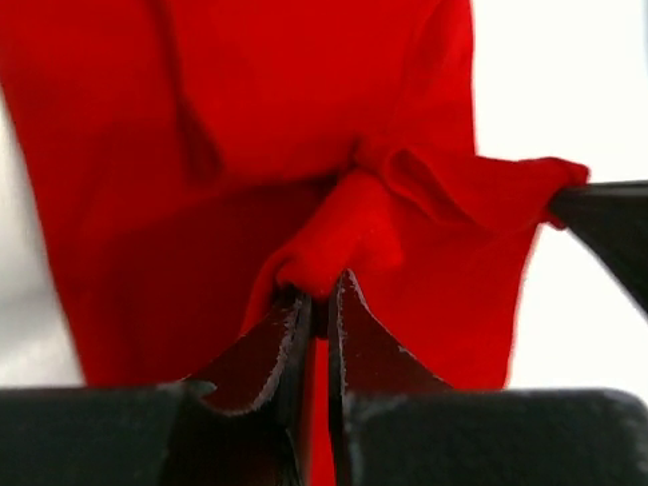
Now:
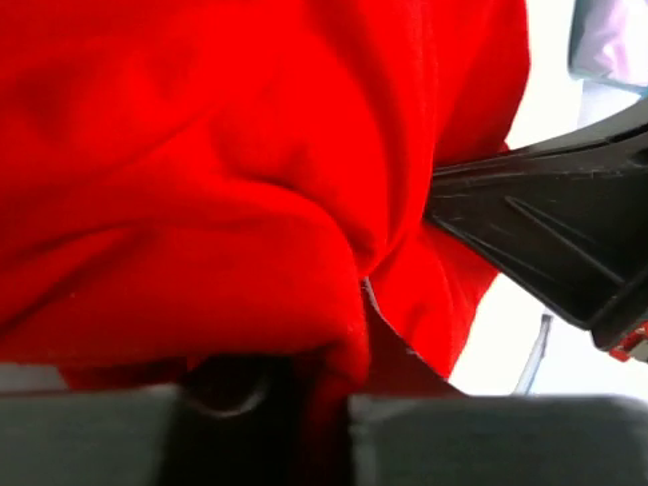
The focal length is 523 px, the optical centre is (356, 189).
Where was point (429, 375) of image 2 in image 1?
on the gripper
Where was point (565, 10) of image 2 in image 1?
[637, 18]
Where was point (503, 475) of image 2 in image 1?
on the gripper
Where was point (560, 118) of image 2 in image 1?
out of view
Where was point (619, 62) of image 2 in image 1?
out of view
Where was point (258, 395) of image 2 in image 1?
on the gripper
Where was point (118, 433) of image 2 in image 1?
on the gripper
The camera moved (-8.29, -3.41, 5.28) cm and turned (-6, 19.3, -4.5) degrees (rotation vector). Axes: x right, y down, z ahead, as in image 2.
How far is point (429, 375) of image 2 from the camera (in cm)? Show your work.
Match in image 1: it moves with the camera, so can't triangulate
Depth by eye: about 7.6 cm
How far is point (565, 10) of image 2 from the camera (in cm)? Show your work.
Match in image 1: (637, 18)
Lens distortion: small
With the camera's turn undone = (637, 18) rotated by (6, -19.3, 4.5) degrees = (457, -7)
Shift in x = 457 - 565 = -108 px
Pixels from centre = 457 - 356 = 101 px
Depth = (focal length * move right - pixels from centre * move ahead) / shift = (523 * (-8.29) - 101 * 5.28) / (-108) = (-4335.67 - 533.28) / (-108) = -4868.95 / (-108) = 45.1 cm
